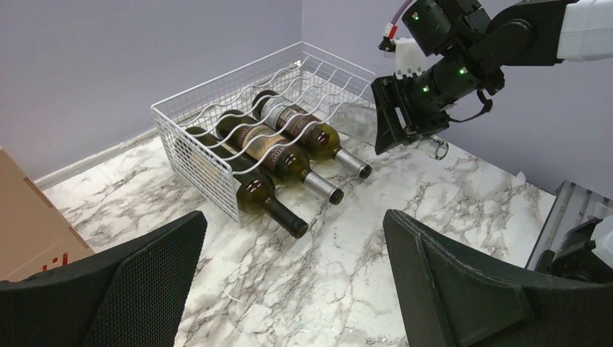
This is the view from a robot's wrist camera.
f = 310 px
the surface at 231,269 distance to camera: 47.7 cm
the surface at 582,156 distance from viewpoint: 60.6 cm
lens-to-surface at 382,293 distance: 46.5 cm
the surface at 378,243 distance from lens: 52.6 cm
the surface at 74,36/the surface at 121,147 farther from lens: the surface at 121,147
